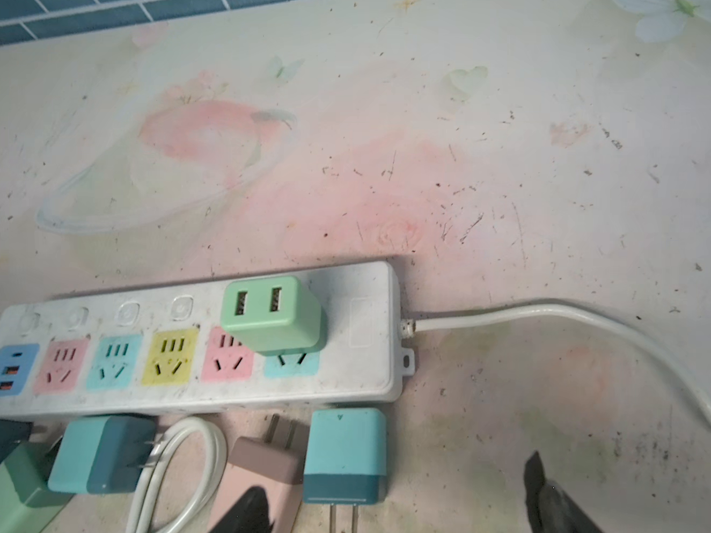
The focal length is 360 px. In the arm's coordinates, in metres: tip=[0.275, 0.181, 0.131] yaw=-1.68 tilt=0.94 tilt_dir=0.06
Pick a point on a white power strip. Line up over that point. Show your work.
White power strip: at (138, 352)
Spot straight below the gripper: (441, 492)
Gap right in the picture ≈ -0.191 m
Gap up in the picture ≈ 0.078 m
Picture right, in the arm's axes = (cos(yaw), sin(yaw)) = (cos(-1.68), sin(-1.68)) = (-0.109, -0.994)
Picture up, in the arm's axes = (-sin(yaw), cos(yaw)) = (0.994, -0.109)
Move = gap right × picture right + gap up × picture up = -0.191 × (-0.109, -0.994) + 0.078 × (0.994, -0.109) = (0.098, 0.181) m
New position = tip + move = (0.275, 0.181) + (0.098, 0.181) = (0.373, 0.362) m
Distance to move = √(0.098² + 0.181²) = 0.206 m
Lined up before the move (within 0.02 m)? 0.206 ≥ 0.02, so no
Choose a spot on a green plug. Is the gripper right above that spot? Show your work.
Green plug: at (274, 318)
Spot straight below the gripper: (441, 492)
Gap right in the picture ≈ -0.068 m
Gap up in the picture ≈ 0.072 m
Picture right, in the arm's axes = (cos(yaw), sin(yaw)) = (cos(-1.68), sin(-1.68)) = (-0.109, -0.994)
Picture up, in the arm's axes = (-sin(yaw), cos(yaw)) = (0.994, -0.109)
Move = gap right × picture right + gap up × picture up = -0.068 × (-0.109, -0.994) + 0.072 × (0.994, -0.109) = (0.079, 0.060) m
New position = tip + move = (0.275, 0.181) + (0.079, 0.060) = (0.354, 0.241) m
Distance to move = √(0.079² + 0.060²) = 0.099 m
Lined up (within 0.02 m)? 0.099 ≥ 0.02, so no
